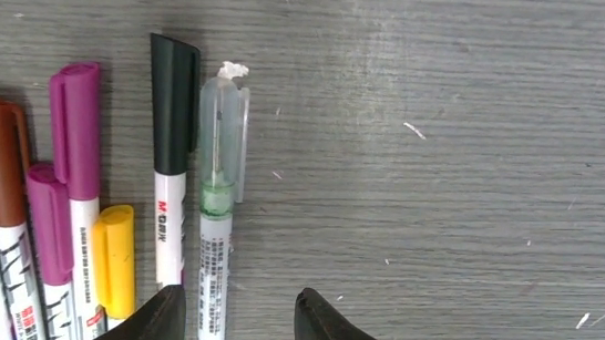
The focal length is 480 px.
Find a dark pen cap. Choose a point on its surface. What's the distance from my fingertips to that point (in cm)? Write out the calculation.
Where the fingertips would meet: at (237, 299), depth ≈ 14.9 cm
Dark pen cap: at (175, 57), depth ≈ 13.8 cm
Ahead = object depth − fingertip depth = 13.8 − 14.9 = -1.1 cm
Right of the fingertips ≈ -1.8 cm
Down from the fingertips ≈ -7.1 cm
Straight-line distance = √(ahead² + right² + down²) = √((-1.1)² + (-1.8)² + (-7.1)²) = 7.4 cm
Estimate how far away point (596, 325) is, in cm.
21.0
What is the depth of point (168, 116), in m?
0.146
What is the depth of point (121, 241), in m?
0.163
